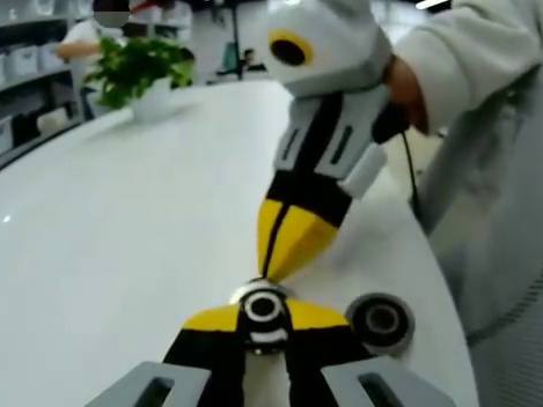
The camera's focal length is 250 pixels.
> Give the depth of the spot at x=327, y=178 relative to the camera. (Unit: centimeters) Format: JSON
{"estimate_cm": 13.1}
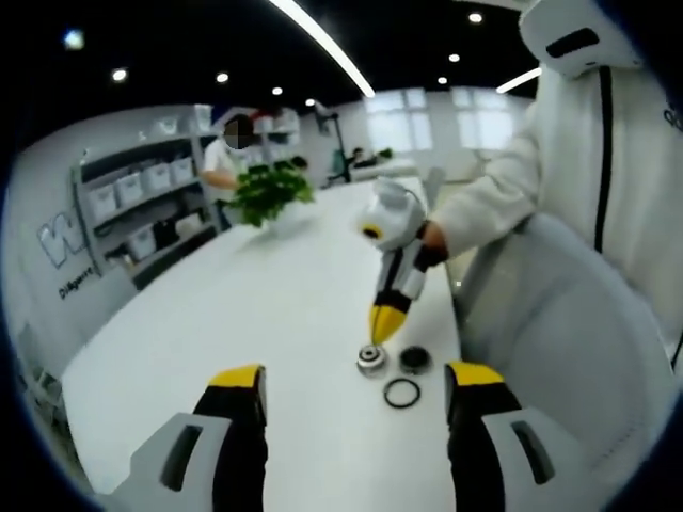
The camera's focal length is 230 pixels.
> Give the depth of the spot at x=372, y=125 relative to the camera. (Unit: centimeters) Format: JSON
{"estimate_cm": 449.0}
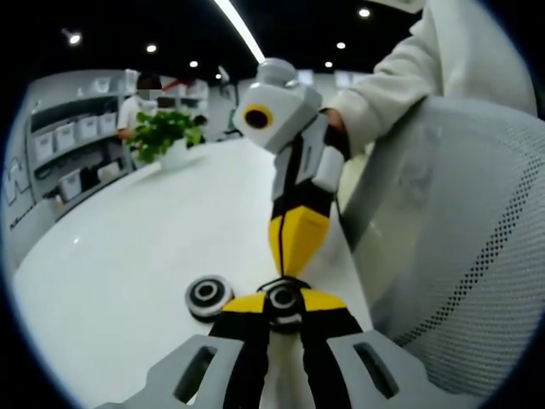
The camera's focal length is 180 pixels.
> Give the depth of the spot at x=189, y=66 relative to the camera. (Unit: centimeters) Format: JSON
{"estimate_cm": 302.1}
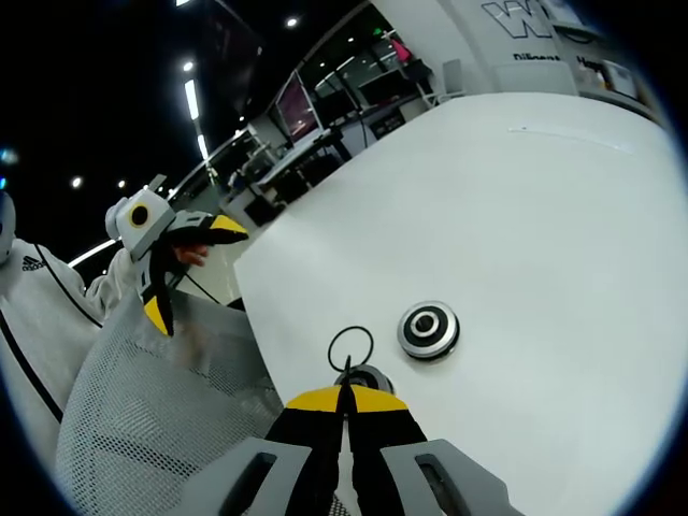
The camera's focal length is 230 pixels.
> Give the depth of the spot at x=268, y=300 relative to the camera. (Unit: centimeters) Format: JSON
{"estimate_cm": 31.2}
